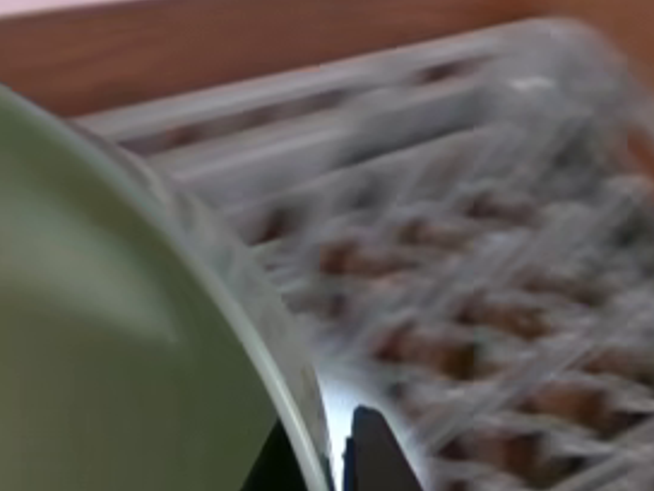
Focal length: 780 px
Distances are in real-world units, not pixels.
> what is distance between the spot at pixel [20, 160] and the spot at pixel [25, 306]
1.0 in
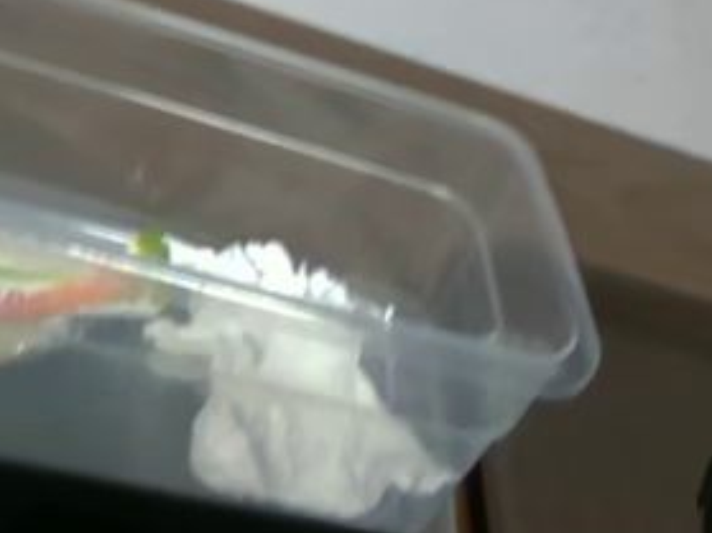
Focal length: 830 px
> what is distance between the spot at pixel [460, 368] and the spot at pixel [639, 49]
18.6 in
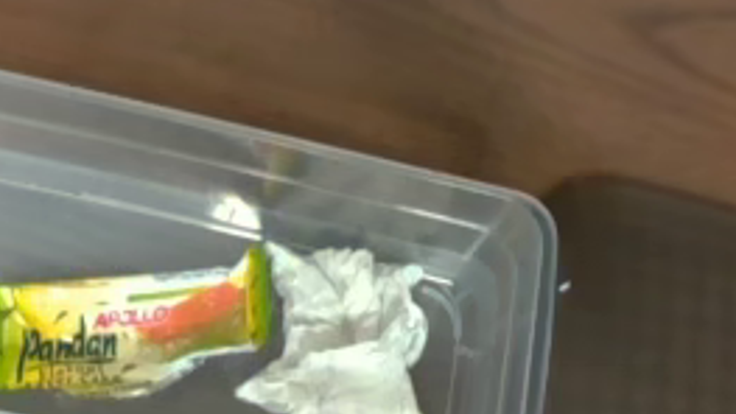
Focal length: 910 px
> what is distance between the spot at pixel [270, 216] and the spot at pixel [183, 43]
5.1 in
